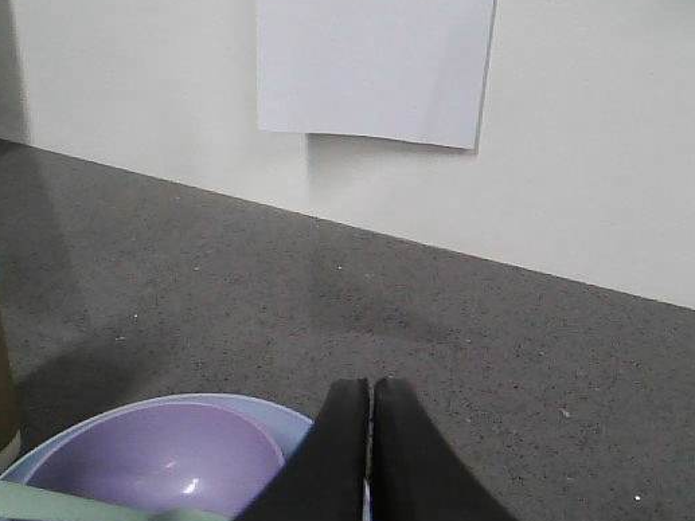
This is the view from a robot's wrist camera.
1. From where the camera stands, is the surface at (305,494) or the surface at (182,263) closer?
Looks like the surface at (305,494).
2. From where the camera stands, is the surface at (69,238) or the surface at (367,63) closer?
Looks like the surface at (367,63).
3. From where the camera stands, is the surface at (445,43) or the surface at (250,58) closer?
Looks like the surface at (445,43).
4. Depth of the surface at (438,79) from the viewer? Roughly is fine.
62 centimetres, roughly.
